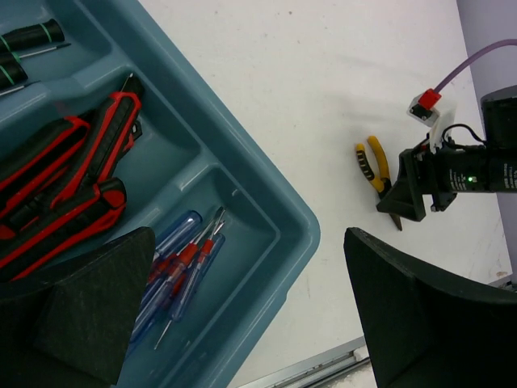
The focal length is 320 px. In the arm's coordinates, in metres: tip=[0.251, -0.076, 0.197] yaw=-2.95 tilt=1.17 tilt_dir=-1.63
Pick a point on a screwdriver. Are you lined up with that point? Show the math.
Screwdriver: pixel (191, 283)
Spot straight below the gripper: (160, 250)
Error right in the image: about 0.030 m
Error up in the image: about -0.031 m
Image right, in the arm's axes = (cos(yaw), sin(yaw)) = (cos(-2.95), sin(-2.95)) = (-0.982, -0.190)
Image up, in the arm's axes = (-sin(yaw), cos(yaw)) = (0.190, -0.982)
Move = error right * image right + error up * image up = 0.030 * (-0.982, -0.190) + (-0.031) * (0.190, -0.982) = (-0.035, 0.025) m
New position = tip + move = (0.251, -0.076) + (-0.035, 0.025) = (0.216, -0.051) m
Length of the move = sqrt((-0.035)^2 + 0.025^2) = 0.043 m
Lined up (within 0.02 m)? 0.043 >= 0.02, so no
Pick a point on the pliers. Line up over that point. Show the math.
Pliers: pixel (381, 182)
Spot straight below the gripper: (160, 250)
Error right in the image: about 0.337 m
Error up in the image: about 0.114 m
Image right, in the arm's axes = (cos(yaw), sin(yaw)) = (cos(-2.95), sin(-2.95)) = (-0.982, -0.190)
Image up, in the arm's axes = (-sin(yaw), cos(yaw)) = (0.190, -0.982)
Move = error right * image right + error up * image up = 0.337 * (-0.982, -0.190) + 0.114 * (0.190, -0.982) = (-0.309, -0.176) m
New position = tip + move = (0.251, -0.076) + (-0.309, -0.176) = (-0.058, -0.252) m
Length of the move = sqrt((-0.309)^2 + (-0.176)^2) = 0.356 m
Lined up already (within 0.02 m)? 0.356 >= 0.02, so no
